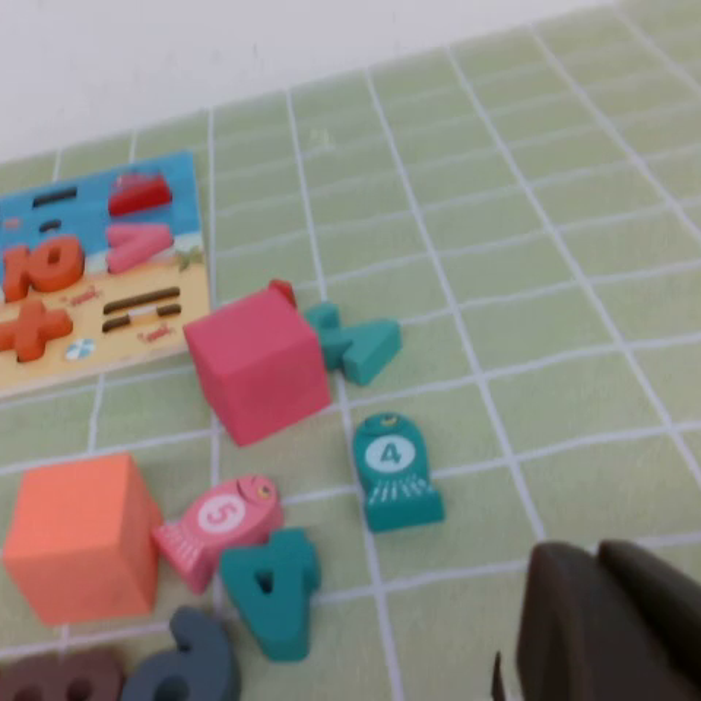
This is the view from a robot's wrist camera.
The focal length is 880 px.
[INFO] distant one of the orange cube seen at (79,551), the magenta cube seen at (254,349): The magenta cube.
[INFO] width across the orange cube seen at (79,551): 4.4 centimeters.
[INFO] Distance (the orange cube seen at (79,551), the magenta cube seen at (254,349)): 9.1 centimeters.
